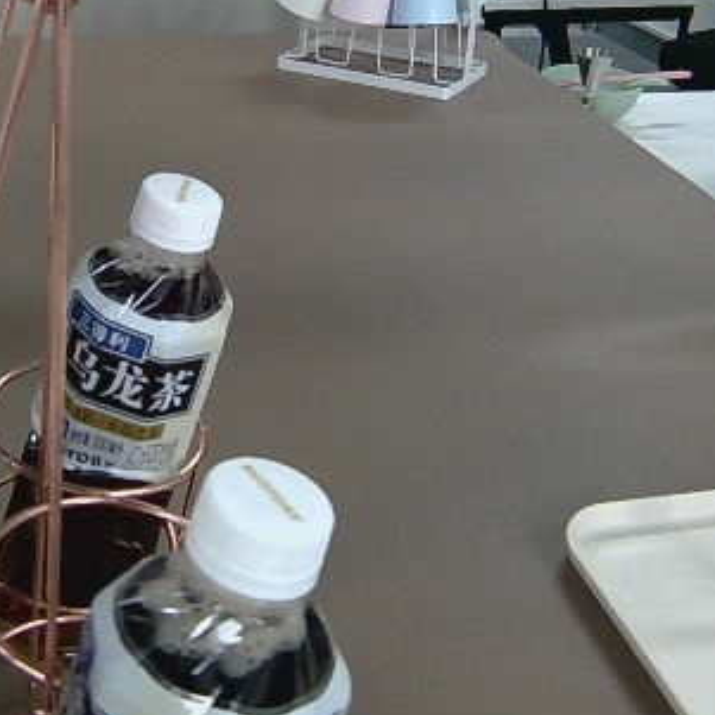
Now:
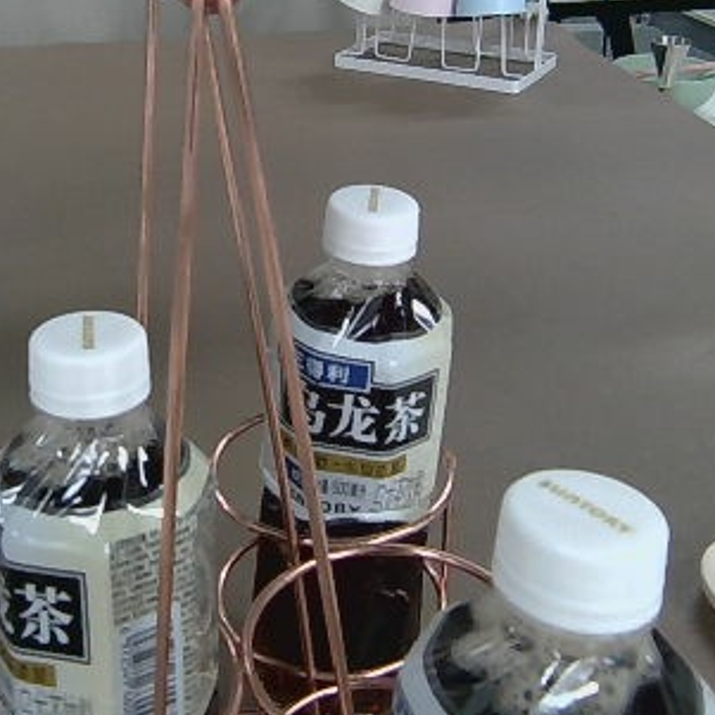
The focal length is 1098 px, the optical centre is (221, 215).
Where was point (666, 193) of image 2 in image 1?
[574, 197]
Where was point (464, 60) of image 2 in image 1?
[398, 66]
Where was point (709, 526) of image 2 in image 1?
[579, 496]
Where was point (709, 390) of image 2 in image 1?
[592, 378]
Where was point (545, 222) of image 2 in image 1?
[460, 221]
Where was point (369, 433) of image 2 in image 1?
moved
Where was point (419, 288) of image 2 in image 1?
moved
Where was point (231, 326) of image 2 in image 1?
hidden
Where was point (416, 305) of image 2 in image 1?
moved
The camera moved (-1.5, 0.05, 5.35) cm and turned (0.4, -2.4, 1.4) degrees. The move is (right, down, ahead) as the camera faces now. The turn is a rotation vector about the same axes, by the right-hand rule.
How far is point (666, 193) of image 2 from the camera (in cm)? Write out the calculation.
Match in image 1: (574, 197)
Lens distortion: small
Corrected for the turn = (574, 197) rotated by (-0.4, 2.4, -1.4) degrees = (625, 195)
Parallax in x = 625 - 666 = -41 px
Pixels from centre = 625 - 221 = 404 px
Depth = (focal length · move right - pixels from centre · move ahead) / parallax = (1098 · (-1.5) - 404 · 5.35) / (-41) = (-1647 - 2161.4) / (-41) = -3808.4 / (-41) = 92.9 cm
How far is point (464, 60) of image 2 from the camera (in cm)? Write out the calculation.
Match in image 1: (398, 66)
Lens distortion: small
Corrected for the turn = (398, 66) rotated by (-0.4, 2.4, -1.4) degrees = (442, 68)
Parallax in x = 442 - 464 = -22 px
Pixels from centre = 442 - 221 = 221 px
Depth = (focal length · move right - pixels from centre · move ahead) / parallax = (1098 · (-1.5) - 221 · 5.35) / (-22) = (-1647 - 1182.35) / (-22) = -2829.35 / (-22) = 128.6 cm
